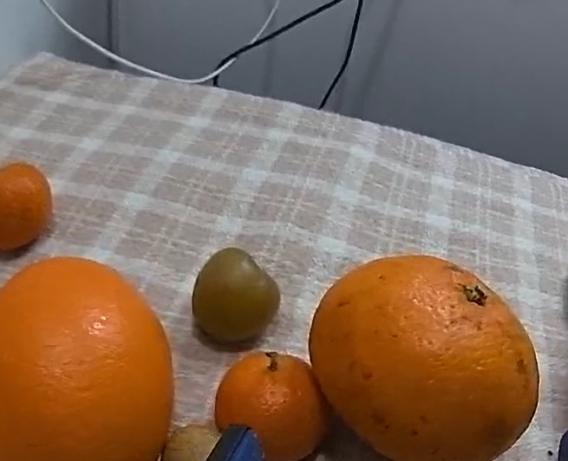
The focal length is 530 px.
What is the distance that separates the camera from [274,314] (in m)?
0.197

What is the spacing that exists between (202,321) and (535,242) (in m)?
0.179

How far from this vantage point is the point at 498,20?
398mm

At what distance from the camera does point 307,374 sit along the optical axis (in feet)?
0.526

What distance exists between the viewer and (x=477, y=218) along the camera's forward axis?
0.268 meters

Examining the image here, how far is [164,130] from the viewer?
294 millimetres

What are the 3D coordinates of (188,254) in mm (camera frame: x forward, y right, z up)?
(228, -41, -9)

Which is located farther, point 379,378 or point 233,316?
point 233,316

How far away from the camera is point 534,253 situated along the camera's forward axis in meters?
0.252

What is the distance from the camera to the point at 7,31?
0.335m

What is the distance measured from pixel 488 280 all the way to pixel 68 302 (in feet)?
0.601

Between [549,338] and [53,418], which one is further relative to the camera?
[549,338]

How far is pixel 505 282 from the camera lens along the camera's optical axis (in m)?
0.235

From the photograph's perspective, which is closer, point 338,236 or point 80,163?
point 338,236

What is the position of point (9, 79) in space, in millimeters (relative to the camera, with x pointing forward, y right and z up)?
(326, -195, 107)

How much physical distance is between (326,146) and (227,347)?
138 mm

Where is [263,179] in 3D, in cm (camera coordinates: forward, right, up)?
(26.9, -1.1, 2.5)

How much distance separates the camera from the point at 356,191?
27.0cm

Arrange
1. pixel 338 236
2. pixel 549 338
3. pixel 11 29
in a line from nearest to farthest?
pixel 549 338
pixel 338 236
pixel 11 29

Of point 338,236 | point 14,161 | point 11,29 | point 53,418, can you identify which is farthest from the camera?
point 11,29

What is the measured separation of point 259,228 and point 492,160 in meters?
0.169

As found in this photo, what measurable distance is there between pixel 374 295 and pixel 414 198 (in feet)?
0.476

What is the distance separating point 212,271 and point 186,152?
11.0cm
